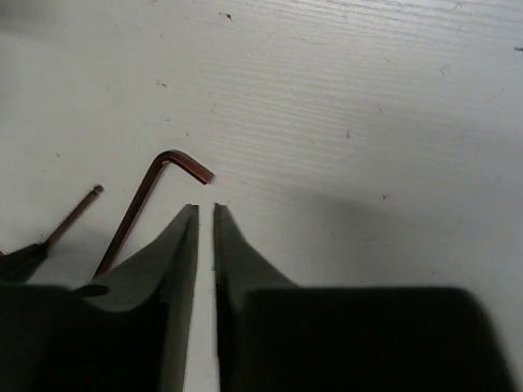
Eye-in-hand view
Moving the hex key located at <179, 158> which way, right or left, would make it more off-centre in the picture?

left

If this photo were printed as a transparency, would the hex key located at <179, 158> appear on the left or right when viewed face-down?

right

